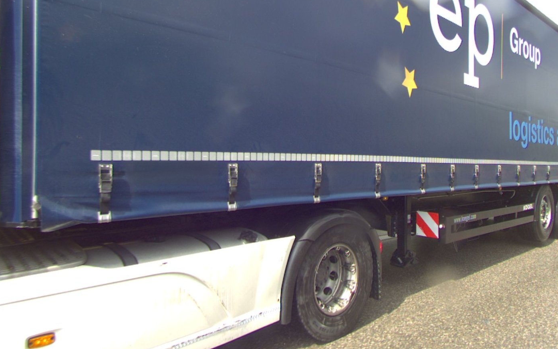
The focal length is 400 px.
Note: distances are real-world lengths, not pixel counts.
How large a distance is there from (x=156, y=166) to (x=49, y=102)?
61cm

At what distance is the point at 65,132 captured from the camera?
226 cm

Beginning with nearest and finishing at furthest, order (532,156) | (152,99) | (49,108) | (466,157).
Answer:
(49,108), (152,99), (466,157), (532,156)

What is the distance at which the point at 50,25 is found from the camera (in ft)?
6.29

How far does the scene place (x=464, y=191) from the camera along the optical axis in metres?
5.19

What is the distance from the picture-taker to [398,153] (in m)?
3.83

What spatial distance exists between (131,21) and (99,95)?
42 cm

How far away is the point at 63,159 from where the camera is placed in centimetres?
230

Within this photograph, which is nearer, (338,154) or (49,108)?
(49,108)

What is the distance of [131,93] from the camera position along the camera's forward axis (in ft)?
7.02

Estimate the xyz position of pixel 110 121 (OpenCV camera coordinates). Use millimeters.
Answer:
(-896, -271, 2099)

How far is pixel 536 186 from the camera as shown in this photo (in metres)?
6.98

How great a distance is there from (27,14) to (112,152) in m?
0.74

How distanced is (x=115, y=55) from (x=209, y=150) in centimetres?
71

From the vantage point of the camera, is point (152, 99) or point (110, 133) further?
point (152, 99)

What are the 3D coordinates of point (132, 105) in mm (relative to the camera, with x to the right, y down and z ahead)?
(-753, -341, 2023)

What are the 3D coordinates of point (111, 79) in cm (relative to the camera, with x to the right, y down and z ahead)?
(-90, -49, 211)

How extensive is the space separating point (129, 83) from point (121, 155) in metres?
0.38

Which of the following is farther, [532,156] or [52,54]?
[532,156]

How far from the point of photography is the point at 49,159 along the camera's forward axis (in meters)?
1.93

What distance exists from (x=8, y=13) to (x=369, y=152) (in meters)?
2.63

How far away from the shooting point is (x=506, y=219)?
7078 millimetres

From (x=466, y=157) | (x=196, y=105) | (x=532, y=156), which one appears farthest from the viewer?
(x=532, y=156)
